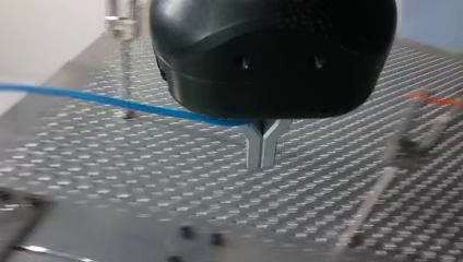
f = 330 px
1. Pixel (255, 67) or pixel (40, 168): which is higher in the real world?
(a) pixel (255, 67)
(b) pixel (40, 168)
(a) pixel (255, 67)
